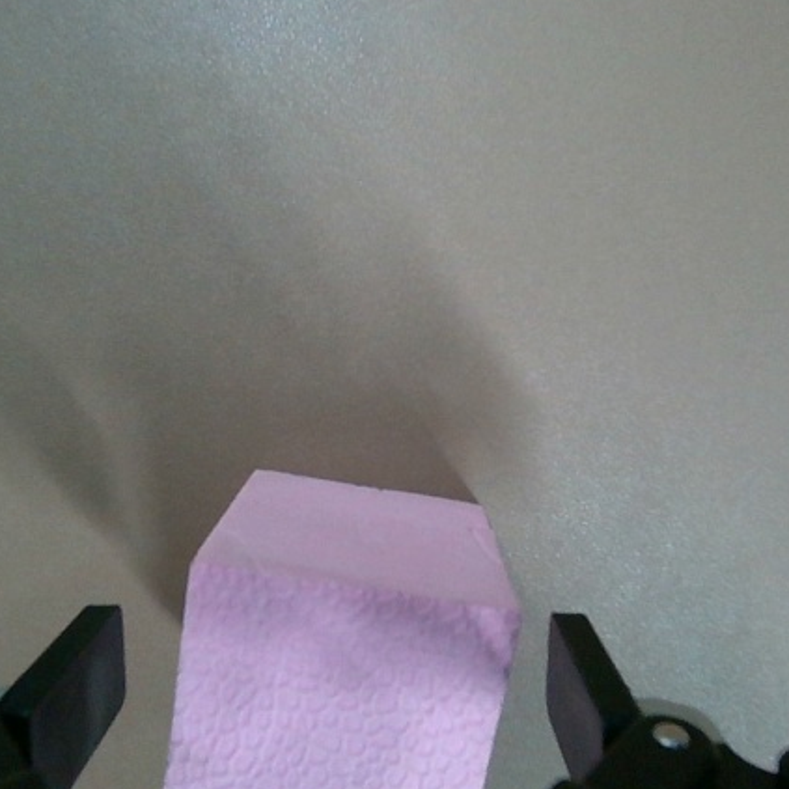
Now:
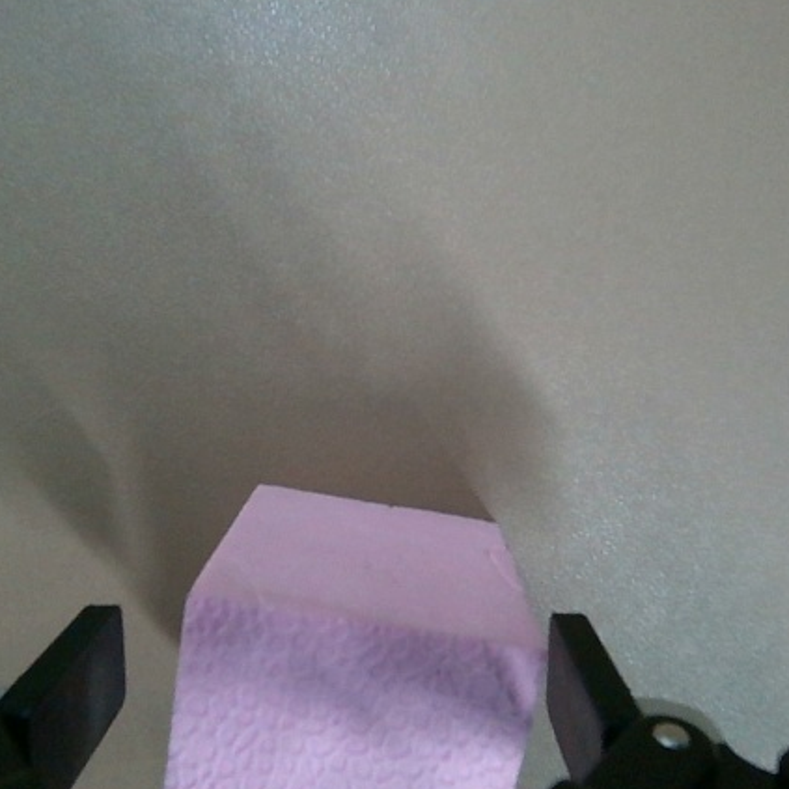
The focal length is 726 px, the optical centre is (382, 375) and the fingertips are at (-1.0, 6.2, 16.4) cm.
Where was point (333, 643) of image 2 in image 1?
[325, 605]
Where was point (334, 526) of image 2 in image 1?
[327, 506]
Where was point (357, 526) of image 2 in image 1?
[348, 506]
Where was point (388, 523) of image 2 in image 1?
[377, 503]
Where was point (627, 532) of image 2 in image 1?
[603, 513]
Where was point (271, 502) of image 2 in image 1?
[267, 485]
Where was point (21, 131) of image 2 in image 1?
[31, 137]
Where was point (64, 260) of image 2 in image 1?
[71, 258]
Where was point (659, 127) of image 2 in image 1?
[631, 132]
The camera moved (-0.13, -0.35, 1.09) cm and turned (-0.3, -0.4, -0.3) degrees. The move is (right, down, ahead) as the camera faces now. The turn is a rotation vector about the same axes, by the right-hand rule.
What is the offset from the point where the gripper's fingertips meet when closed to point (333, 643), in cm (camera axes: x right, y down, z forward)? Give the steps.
Match in image 1: (325, 605)
Lens distortion: small
Without the rotation = (325, 605) rotated by (0.3, 0.4, 0.3) degrees = (329, 600)
Disparity in y = 600 - 643 = -43 px
Pixels from centre = 600 - 375 = 225 px
Depth = (focal length × move down - pixels from centre × move ahead) / disparity = (726 × (-0.35) - 225 × 1.09) / (-43) = (-254.1 - 245.25) / (-43) = -499.35 / (-43) = 11.6 cm
Right of the camera = (x - centre x) × depth / focal length = (333 - 382) × 11.6 / 726 = -0.8 cm
Down from the camera = (y - centre y) × depth / focal length = (643 - 375) × 11.6 / 726 = 4.3 cm
Offset = (right, down, depth) - fingertips = (-0.8, 4.3, 11.6) - (-1.0, 6.2, 16.4) = (0.2, -1.9, -4.8) cm
Between the fingers? no
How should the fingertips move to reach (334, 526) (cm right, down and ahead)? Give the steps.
Match in image 1: (327, 506)
Lens distortion: small
Without the rotation = (327, 506) rotated by (0.3, 0.4, 0.3) degrees = (331, 502)
Disparity in y = 502 - 526 = -24 px
Pixels from centre = 502 - 375 = 127 px
Depth = (focal length × move down - pixels from centre × move ahead) / disparity = (726 × (-0.35) - 127 × 1.09) / (-24) = (-254.1 - 138.43) / (-24) = -392.53 / (-24) = 16.4 cm
Right of the camera = (x - centre x) × depth / focal length = (334 - 382) × 16.4 / 726 = -1.1 cm
Down from the camera = (y - centre y) × depth / focal length = (526 - 375) × 16.4 / 726 = 3.4 cm
Offset = (right, down, depth) - fingertips = (-1.1, 3.4, 16.4) - (-1.0, 6.2, 16.4) = (-0.1, -2.8, 0.0) cm
Between the fingers? no
